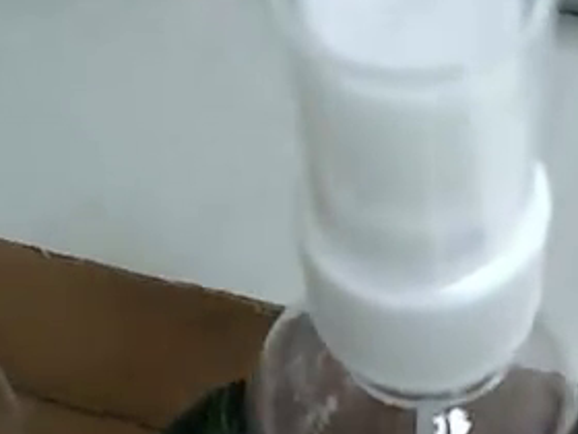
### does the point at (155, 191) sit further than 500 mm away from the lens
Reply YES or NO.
NO

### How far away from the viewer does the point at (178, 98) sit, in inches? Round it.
12 in

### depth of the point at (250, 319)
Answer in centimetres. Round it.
19 cm

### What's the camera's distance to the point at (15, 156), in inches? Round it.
11 in

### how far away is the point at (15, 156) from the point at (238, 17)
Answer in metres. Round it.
0.09 m

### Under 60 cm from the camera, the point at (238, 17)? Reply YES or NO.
YES

